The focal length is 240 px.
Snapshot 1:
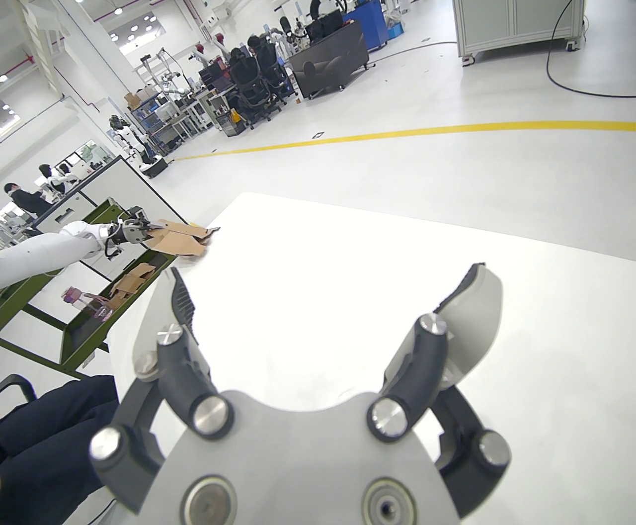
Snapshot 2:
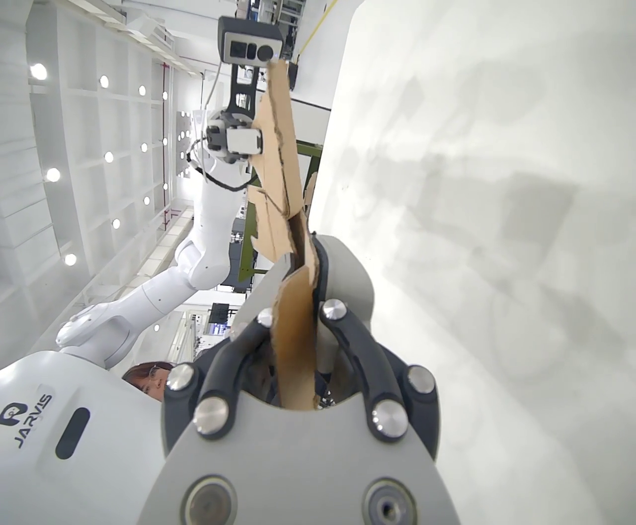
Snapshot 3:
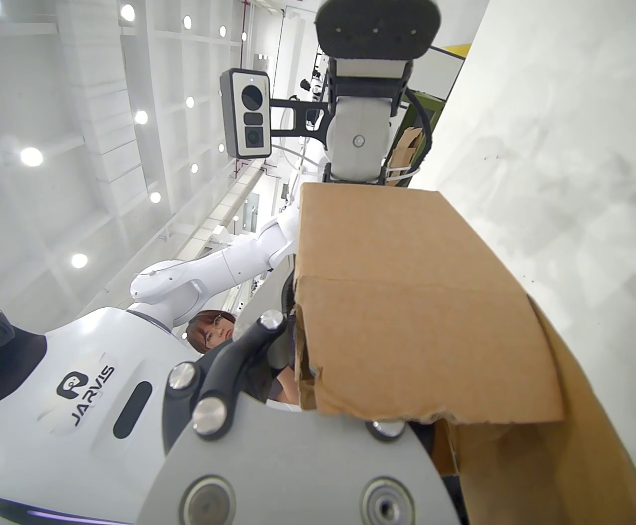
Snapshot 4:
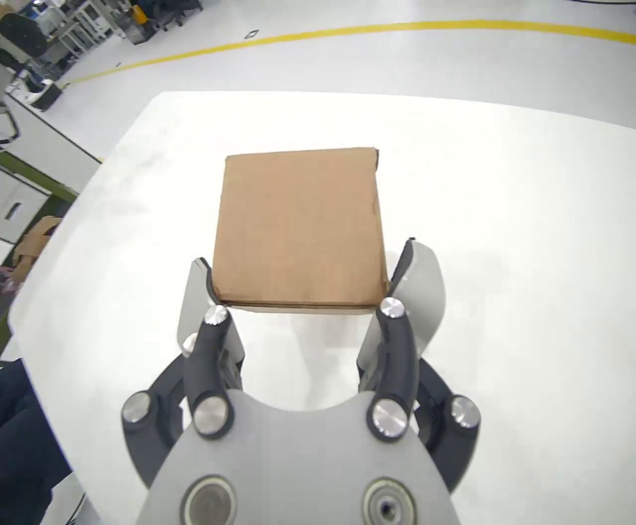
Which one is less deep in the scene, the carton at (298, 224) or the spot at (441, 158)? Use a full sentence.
Comparing the carton at (298, 224) with the spot at (441, 158), the nearer to the camera is the carton at (298, 224).
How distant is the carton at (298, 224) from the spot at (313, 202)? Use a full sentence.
Between the spot at (313, 202) and the carton at (298, 224), the distance is 1.3 cm.
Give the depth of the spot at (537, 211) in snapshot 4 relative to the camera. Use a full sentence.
The spot at (537, 211) in snapshot 4 has a depth from the camera of 19.1 cm.
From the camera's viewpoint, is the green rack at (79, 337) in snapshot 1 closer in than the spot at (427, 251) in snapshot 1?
Nope
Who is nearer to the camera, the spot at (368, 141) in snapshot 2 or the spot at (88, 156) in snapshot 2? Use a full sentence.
Between the spot at (368, 141) in snapshot 2 and the spot at (88, 156) in snapshot 2, the one more in the foreground is the spot at (368, 141) in snapshot 2.
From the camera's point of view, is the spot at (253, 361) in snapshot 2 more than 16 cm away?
Nope
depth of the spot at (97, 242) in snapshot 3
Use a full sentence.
The camera's distance to the spot at (97, 242) in snapshot 3 comes out to 401.3 cm.
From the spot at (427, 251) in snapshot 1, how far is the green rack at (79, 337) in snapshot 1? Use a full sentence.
The real-world distance between the spot at (427, 251) in snapshot 1 and the green rack at (79, 337) in snapshot 1 is approximately 125.1 cm.
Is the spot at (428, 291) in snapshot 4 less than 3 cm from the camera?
Nope
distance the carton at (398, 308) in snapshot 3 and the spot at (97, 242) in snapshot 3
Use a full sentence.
From the carton at (398, 308) in snapshot 3 to the spot at (97, 242) in snapshot 3 it is 545.0 cm.
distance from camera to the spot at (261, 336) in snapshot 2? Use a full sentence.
The camera is separated from the spot at (261, 336) in snapshot 2 by 7.9 cm.
